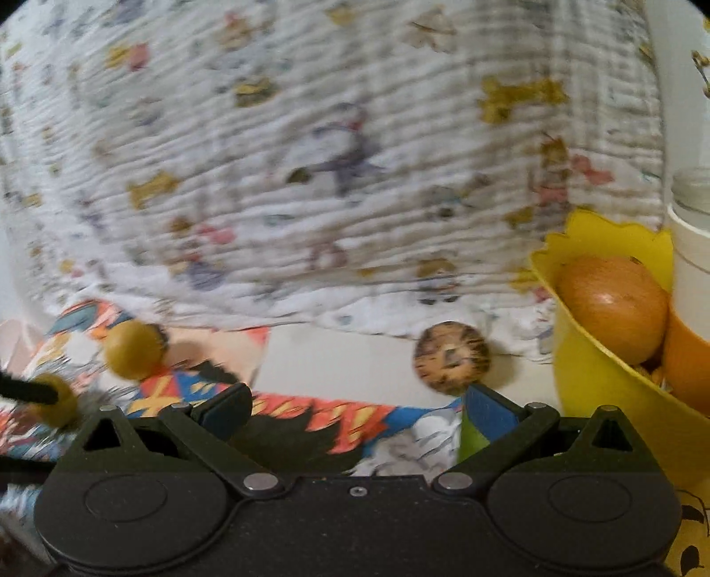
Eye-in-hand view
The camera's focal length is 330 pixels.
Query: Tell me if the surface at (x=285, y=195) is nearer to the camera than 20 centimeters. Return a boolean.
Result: False
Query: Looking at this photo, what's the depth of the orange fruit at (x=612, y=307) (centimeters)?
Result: That's 12.5 centimeters.
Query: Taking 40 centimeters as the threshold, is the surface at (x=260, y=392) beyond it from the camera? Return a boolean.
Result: False
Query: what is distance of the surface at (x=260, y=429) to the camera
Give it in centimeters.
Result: Close to 20.8 centimeters.
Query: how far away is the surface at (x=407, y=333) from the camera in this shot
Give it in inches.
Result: Looks like 10.7 inches.
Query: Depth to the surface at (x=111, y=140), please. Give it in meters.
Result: The surface at (x=111, y=140) sits about 0.226 meters away.
